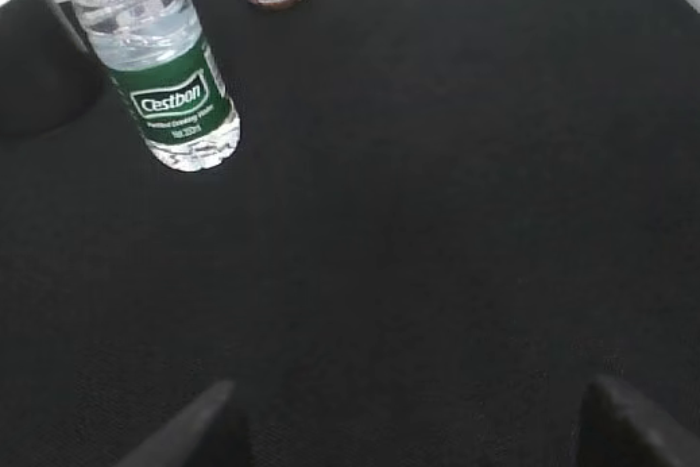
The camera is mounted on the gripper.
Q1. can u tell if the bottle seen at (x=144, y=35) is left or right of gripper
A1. left

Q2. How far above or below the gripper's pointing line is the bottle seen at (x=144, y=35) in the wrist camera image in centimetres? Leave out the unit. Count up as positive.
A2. 5.1

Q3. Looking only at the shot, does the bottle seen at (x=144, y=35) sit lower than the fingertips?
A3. no

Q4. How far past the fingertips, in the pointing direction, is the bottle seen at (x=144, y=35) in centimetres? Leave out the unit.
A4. 26.6

